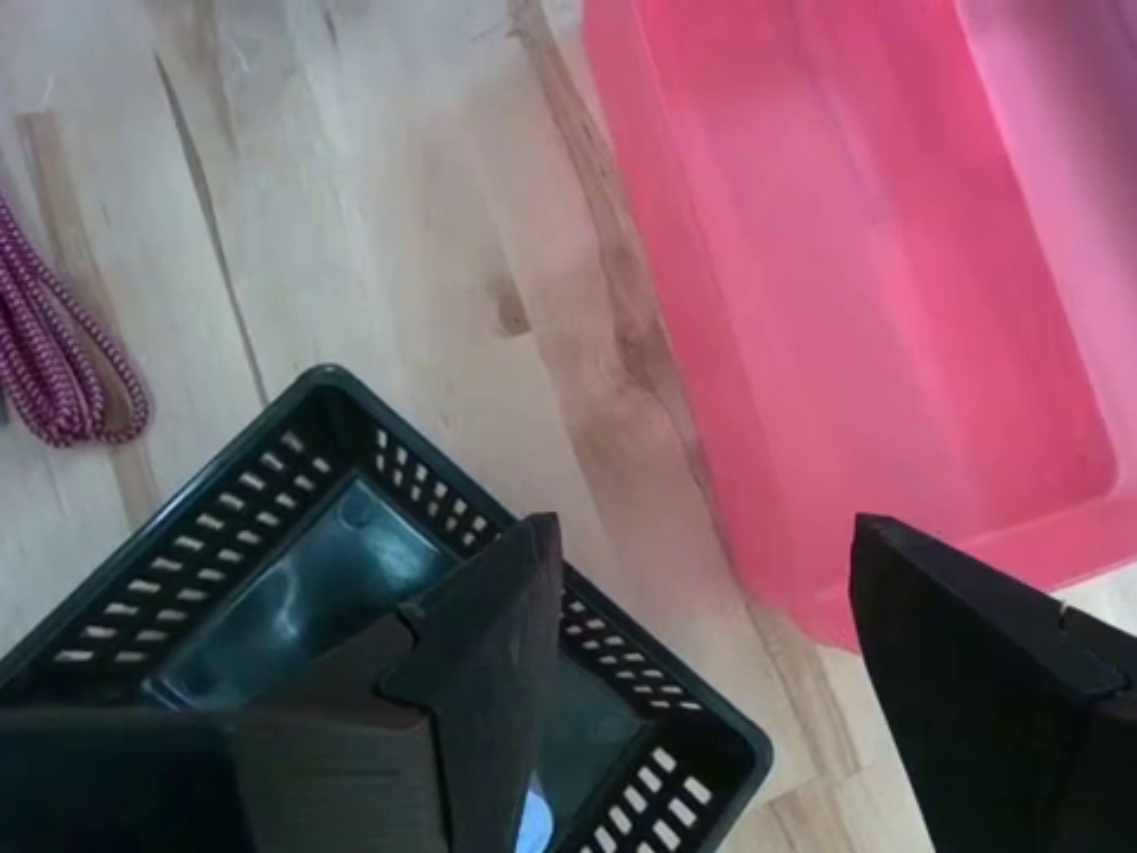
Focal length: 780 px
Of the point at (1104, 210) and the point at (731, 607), the point at (1104, 210) is higher.
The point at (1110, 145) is 41 mm above the table.
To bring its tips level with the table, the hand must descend 148 mm.
